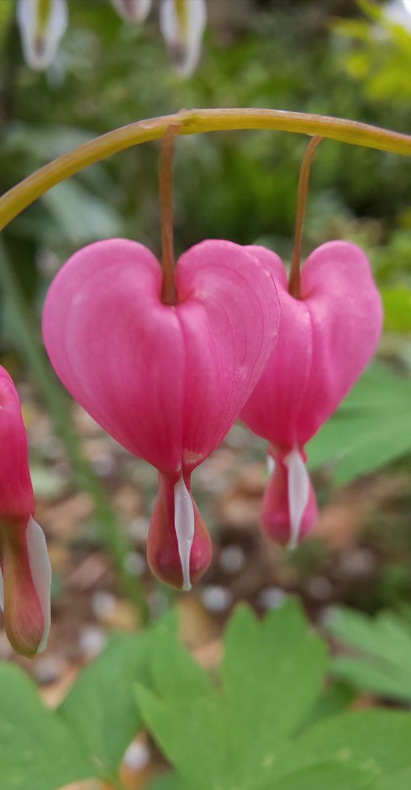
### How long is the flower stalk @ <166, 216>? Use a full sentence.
The overall length of the flower stalk @ <166, 216> works out to 0.015m.

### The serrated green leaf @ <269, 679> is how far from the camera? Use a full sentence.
The depth at the serrated green leaf @ <269, 679> is 0.154m.

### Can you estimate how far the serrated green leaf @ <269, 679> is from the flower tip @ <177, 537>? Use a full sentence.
The vector from the flower tip @ <177, 537> to the serrated green leaf @ <269, 679> has a length of 0.076m.

